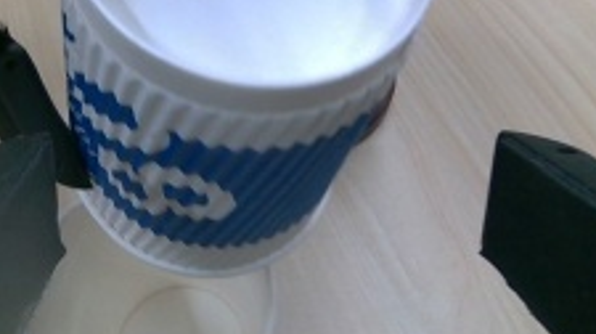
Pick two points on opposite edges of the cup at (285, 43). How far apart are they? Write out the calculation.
Physical size ≈ 4.7 cm
Opposite edges: (67, 43), (406, 43)
Size in the image = 406 - 67 = 339 px
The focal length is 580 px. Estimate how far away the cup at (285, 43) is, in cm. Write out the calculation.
Depth = focal length * physical size / size in the image = 580 * 4.7 / 339 = 8.0 cm
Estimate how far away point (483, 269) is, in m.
0.260
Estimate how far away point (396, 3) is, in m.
0.080
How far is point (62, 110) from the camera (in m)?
0.330
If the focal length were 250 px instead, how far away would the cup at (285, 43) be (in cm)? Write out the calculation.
Depth = focal length * physical size / size in the image = 250 * 4.7 / 339 = 3.5 cm
